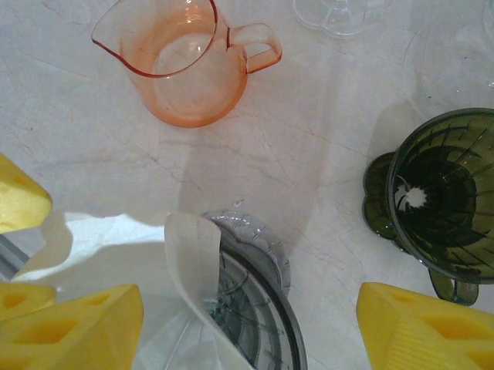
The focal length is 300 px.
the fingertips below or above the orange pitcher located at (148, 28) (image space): below
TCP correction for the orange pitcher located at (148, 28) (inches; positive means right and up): [-4, 3]
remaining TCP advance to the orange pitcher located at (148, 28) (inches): 10
